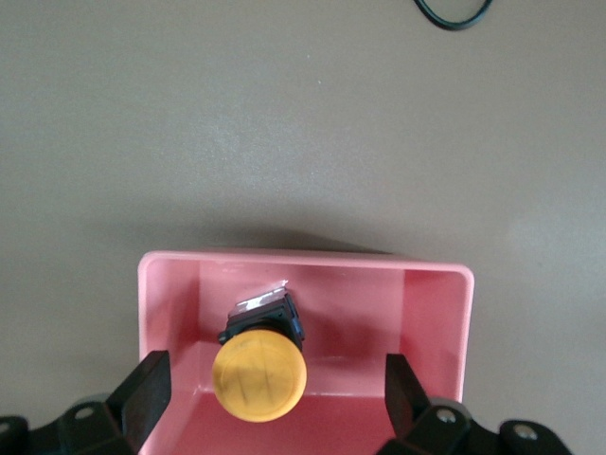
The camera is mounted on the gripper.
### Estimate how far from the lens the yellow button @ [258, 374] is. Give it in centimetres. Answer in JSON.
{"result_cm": 14.7}

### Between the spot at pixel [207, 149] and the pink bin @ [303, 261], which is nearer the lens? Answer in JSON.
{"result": "pink bin @ [303, 261]"}

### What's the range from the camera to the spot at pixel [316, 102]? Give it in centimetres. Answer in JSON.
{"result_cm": 21.9}

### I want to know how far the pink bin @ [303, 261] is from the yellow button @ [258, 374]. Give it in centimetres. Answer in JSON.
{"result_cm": 5.1}

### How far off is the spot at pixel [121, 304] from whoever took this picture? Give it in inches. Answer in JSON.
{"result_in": 8.8}

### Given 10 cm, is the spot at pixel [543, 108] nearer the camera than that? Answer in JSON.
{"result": false}

